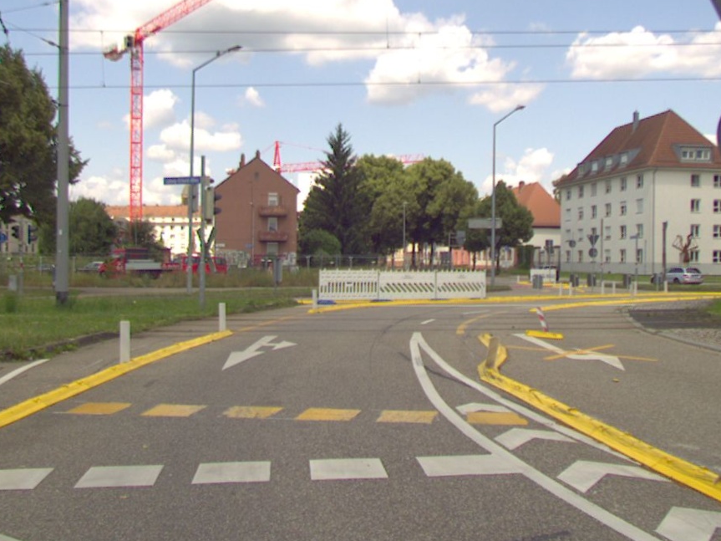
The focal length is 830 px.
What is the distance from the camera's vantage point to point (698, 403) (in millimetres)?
7610

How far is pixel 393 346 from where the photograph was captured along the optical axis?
12947mm

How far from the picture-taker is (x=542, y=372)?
986 centimetres

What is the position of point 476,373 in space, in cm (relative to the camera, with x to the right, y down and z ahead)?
(134, 116, 974)

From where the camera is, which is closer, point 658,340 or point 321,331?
point 658,340

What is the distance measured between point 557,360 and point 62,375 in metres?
6.20

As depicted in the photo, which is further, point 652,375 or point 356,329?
point 356,329

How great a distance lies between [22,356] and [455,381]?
605cm

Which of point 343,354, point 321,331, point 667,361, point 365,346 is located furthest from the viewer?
point 321,331

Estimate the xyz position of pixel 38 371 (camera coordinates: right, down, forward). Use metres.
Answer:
(-3.99, 1.21, 10.20)

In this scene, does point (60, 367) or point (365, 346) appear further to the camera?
point (365, 346)

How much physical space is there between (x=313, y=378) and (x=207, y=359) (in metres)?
2.50

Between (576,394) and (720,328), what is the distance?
29.2ft

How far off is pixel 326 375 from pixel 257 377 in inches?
30.9

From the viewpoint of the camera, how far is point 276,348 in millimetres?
12850

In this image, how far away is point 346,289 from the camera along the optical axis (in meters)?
27.4

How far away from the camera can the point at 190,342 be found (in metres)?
14.3

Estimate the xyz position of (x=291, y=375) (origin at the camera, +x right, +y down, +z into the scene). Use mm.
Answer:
(-800, 1174, 9560)

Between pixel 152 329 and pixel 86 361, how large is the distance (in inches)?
226

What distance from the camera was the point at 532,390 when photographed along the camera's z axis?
26.5 feet

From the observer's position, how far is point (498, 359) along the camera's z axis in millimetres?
9845

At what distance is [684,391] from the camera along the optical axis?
331 inches

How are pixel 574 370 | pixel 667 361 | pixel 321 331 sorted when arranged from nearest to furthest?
pixel 574 370 < pixel 667 361 < pixel 321 331
